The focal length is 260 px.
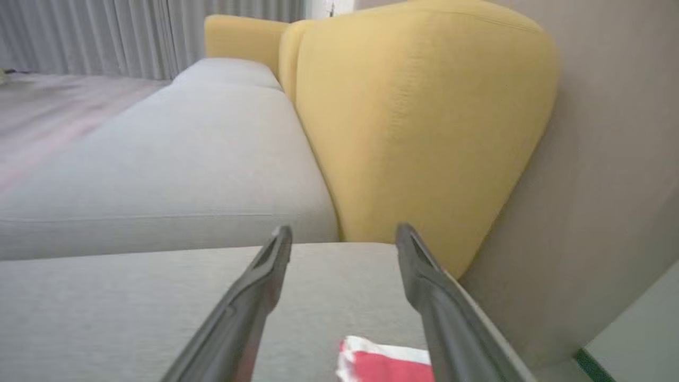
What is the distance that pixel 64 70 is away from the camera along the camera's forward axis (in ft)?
8.483

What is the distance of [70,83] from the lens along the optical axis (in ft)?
7.481

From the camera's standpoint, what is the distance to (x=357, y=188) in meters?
0.499

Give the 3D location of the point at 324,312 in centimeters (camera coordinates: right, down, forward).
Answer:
(-1.5, 9.7, 25.2)

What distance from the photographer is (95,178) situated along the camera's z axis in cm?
42.7

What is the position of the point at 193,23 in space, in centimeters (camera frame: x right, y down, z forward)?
(-155.7, -200.7, 269.8)

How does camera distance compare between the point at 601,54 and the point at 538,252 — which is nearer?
the point at 601,54

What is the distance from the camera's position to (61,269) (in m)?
0.252

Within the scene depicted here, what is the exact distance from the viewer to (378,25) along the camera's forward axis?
430 millimetres

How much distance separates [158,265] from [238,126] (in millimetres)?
532

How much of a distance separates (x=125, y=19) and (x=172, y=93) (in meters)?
2.716

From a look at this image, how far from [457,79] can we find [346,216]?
29.8cm

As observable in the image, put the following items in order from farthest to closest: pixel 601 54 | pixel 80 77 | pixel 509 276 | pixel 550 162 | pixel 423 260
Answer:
pixel 80 77 > pixel 509 276 > pixel 550 162 > pixel 601 54 > pixel 423 260

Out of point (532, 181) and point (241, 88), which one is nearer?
point (532, 181)

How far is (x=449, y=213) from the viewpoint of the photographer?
482 mm

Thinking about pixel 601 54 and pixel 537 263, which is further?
pixel 537 263

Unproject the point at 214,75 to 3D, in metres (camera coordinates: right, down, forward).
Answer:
(-0.661, -0.719, 1.355)

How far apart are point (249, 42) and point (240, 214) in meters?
2.405

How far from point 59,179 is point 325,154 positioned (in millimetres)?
533

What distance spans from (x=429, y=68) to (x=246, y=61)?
2.207 metres

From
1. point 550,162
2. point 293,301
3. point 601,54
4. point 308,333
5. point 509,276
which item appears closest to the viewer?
point 308,333

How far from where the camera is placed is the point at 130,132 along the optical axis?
1.910 feet

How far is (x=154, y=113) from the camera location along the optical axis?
70.7 centimetres
